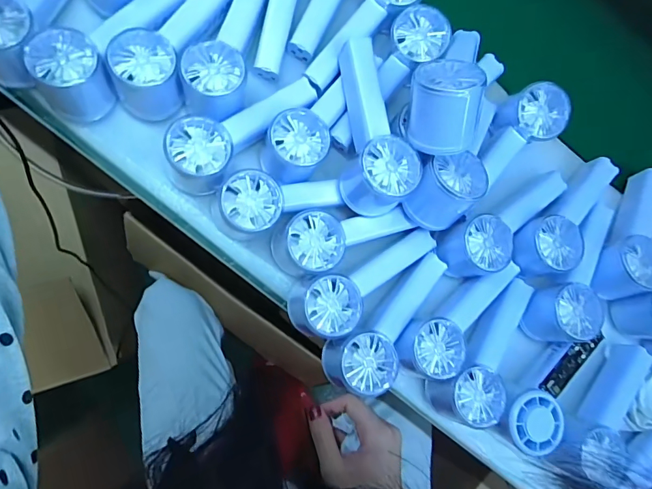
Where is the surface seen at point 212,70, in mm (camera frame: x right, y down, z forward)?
(-97, -149, 365)

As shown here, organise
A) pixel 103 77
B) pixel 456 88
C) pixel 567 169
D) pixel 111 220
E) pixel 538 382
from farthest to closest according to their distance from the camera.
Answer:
pixel 111 220 → pixel 567 169 → pixel 538 382 → pixel 103 77 → pixel 456 88

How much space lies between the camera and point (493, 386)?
0.40m

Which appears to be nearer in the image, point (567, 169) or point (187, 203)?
point (187, 203)

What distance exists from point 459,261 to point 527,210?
0.345ft

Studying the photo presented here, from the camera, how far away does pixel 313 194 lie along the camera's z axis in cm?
39.9

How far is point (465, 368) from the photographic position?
1.273ft

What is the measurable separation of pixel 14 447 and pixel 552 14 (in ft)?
2.93

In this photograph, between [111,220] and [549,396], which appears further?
[111,220]

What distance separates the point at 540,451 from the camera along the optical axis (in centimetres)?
38.9

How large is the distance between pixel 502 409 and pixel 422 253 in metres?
0.16

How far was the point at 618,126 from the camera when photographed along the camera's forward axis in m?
0.76

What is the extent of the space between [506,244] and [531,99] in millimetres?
144

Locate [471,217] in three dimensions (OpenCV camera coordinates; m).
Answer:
(0.141, -0.026, 0.414)

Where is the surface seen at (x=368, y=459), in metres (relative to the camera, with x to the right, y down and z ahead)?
(0.036, 0.182, 0.361)

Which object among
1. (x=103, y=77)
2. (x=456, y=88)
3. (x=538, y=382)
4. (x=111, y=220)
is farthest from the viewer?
(x=111, y=220)

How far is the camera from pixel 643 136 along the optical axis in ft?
2.40

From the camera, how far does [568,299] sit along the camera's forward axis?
409 millimetres

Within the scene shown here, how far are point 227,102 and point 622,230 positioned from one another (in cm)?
42.4

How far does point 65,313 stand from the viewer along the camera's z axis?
2.207 feet

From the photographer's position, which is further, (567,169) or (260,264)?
(567,169)

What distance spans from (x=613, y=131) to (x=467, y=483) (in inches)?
26.19

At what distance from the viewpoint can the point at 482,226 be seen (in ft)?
1.30
